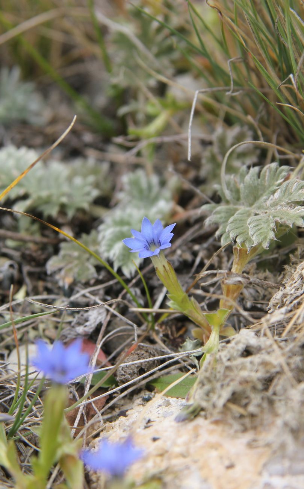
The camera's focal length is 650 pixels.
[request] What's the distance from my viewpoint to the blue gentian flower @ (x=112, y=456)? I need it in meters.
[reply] 0.129 m
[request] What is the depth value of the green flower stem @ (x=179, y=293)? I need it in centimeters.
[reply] 16.1 cm
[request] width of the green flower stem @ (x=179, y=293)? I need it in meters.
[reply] 0.004 m
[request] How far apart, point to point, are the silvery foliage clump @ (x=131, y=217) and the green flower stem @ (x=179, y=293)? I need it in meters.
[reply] 0.051 m
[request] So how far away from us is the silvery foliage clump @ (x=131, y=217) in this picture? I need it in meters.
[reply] 0.205 m
